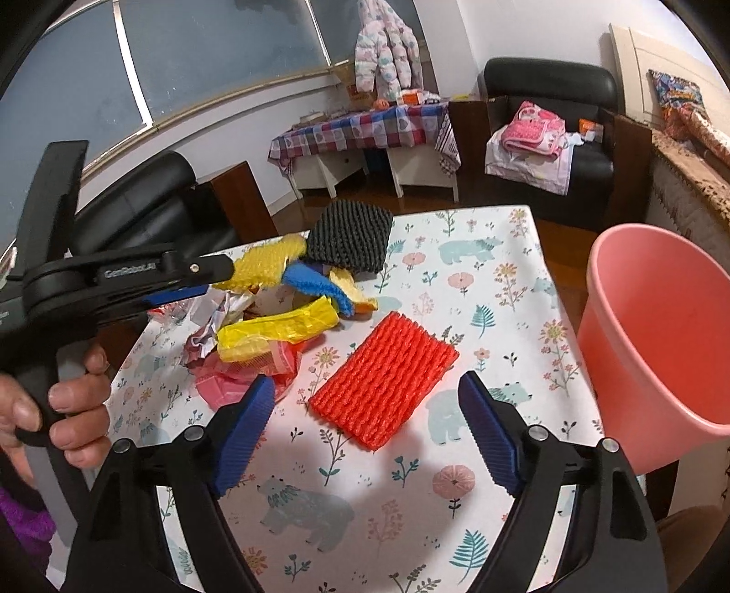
Seen from the camera, of pixel (310, 351) and pixel (481, 150) the further one is pixel (481, 150).
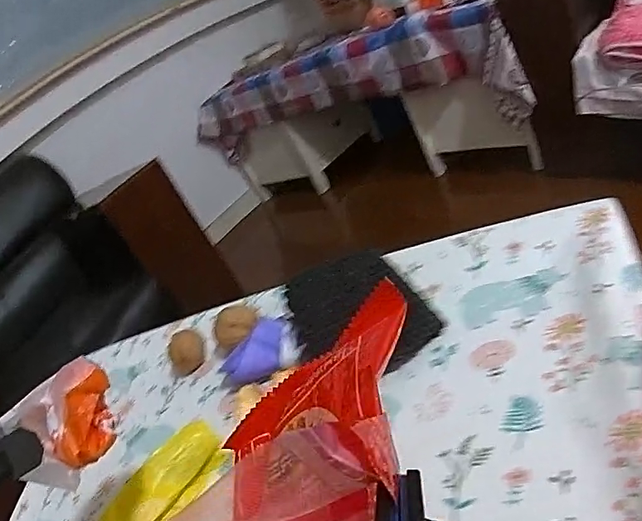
Seen from the camera, of pixel (490, 159) and pixel (513, 69) the further one is pixel (490, 159).
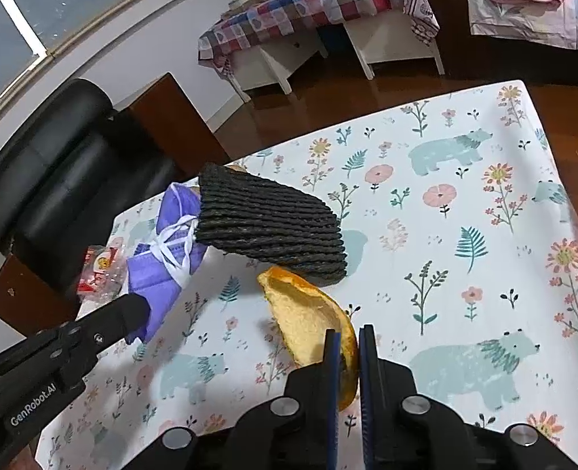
Seen from the camera, of pixel (244, 336) and pixel (275, 139) the further one is pixel (275, 139).
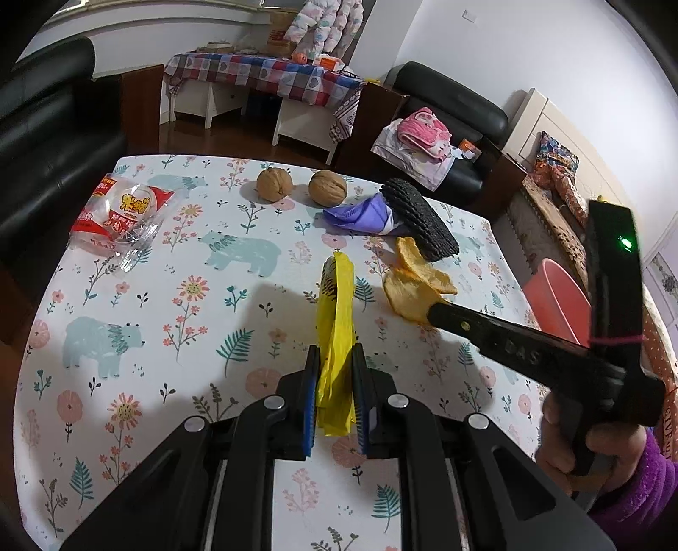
Seen from the camera, of pixel (419, 344) and pixel (515, 149) the further one is pixel (515, 149).
